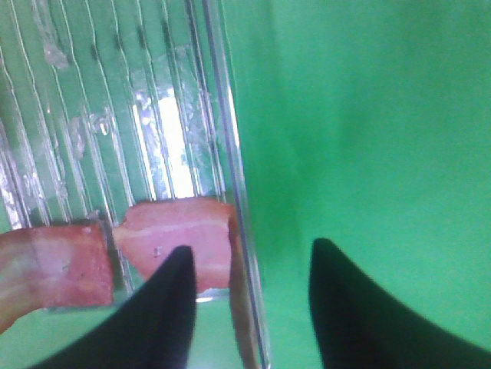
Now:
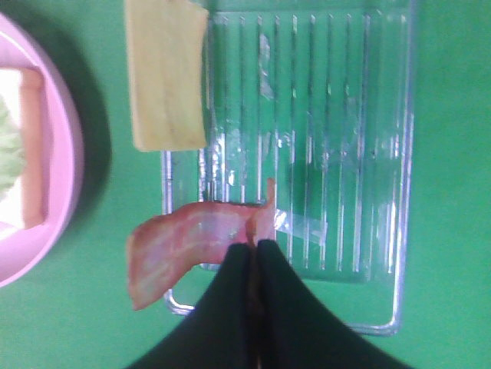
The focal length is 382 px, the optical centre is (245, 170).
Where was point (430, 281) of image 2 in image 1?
hidden
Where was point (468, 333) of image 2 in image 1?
hidden
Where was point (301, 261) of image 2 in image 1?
hidden
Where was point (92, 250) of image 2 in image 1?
out of view
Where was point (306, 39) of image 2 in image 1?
out of view
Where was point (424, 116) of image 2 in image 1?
[284, 55]
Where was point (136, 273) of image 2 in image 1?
out of view
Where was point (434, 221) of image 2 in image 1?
[327, 202]
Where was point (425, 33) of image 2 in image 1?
out of view
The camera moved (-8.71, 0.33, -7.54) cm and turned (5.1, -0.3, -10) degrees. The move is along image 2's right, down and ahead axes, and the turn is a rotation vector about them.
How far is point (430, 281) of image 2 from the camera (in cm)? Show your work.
Same point in image 1: hidden, so can't triangulate
Estimated depth ~ 25.4 cm
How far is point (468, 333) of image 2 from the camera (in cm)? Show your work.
Same point in image 1: hidden, so can't triangulate
Estimated depth ~ 25.5 cm
